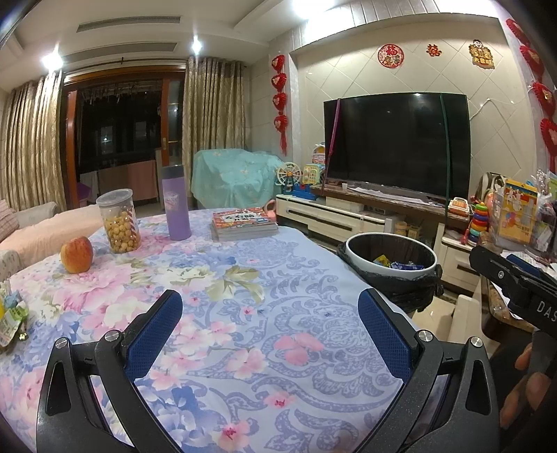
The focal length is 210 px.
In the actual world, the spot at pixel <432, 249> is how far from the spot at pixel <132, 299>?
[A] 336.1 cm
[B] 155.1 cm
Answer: B
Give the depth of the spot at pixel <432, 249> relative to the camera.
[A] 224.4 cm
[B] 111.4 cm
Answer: B
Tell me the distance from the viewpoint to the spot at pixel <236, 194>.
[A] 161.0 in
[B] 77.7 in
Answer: B
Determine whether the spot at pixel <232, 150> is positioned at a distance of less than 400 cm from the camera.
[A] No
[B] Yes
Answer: B
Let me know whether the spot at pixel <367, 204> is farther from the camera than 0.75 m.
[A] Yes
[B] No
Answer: A
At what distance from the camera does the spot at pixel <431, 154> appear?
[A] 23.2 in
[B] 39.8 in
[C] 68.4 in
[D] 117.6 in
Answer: B
